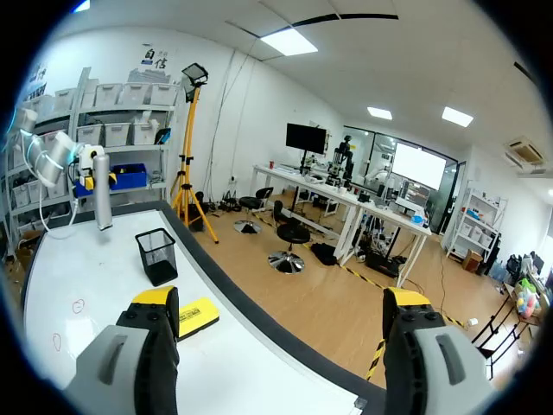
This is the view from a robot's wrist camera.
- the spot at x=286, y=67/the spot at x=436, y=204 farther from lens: The spot at x=436, y=204.
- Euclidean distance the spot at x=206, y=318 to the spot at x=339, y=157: 11.6 feet.
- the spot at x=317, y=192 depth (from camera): 6.3 feet.
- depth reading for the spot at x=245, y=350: 0.8 feet.
